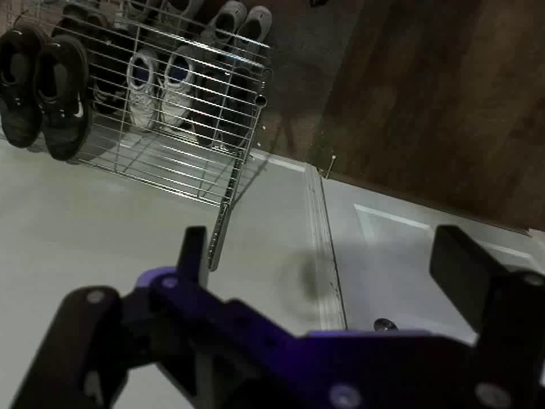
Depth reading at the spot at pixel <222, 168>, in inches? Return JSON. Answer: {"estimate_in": 58}
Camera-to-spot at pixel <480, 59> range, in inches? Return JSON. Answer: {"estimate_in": 60}
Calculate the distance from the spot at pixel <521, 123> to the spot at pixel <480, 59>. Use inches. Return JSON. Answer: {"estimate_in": 12}
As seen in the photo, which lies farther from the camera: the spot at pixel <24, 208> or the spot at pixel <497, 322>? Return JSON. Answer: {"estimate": "spot at pixel <24, 208>"}
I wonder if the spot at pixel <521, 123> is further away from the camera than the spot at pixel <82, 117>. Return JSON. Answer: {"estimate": true}
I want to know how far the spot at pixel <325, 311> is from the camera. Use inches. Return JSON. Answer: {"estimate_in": 38}
